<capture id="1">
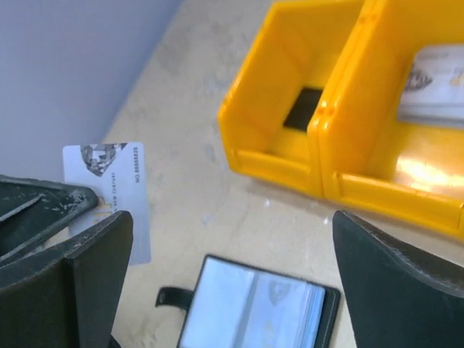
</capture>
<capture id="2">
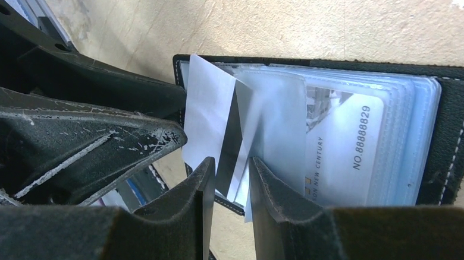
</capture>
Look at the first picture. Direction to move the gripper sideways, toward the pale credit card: left.
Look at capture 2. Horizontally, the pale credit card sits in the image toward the right.
